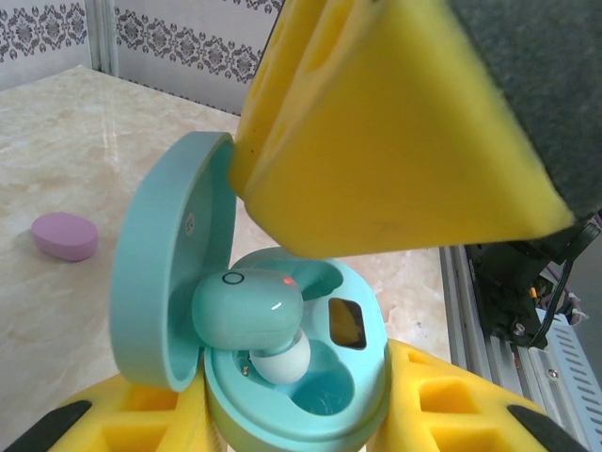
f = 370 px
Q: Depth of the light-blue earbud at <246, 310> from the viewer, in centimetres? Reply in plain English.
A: About 7.3 cm.
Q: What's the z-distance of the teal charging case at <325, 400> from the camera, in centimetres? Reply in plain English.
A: I'd say 7.6 cm.
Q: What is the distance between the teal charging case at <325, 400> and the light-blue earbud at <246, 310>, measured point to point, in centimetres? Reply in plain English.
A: Roughly 2.5 cm in a straight line.
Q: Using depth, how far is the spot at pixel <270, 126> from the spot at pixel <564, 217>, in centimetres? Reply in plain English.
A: 5.7 cm
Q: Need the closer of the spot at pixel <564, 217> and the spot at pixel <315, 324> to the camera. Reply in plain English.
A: The spot at pixel <564, 217> is closest.
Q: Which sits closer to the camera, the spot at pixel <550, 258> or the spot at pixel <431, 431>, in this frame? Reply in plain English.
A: The spot at pixel <431, 431>, it seems.
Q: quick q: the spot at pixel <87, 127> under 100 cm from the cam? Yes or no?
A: yes
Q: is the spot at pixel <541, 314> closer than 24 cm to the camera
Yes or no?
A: no
